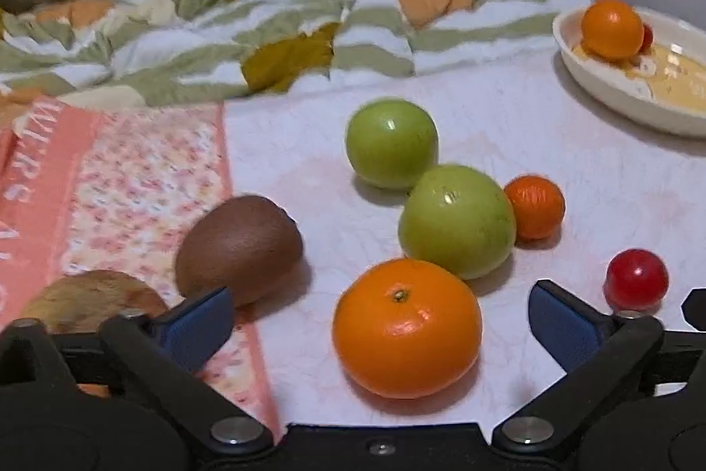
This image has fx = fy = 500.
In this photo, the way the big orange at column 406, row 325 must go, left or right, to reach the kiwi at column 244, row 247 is left.
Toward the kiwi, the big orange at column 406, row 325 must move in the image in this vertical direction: up.
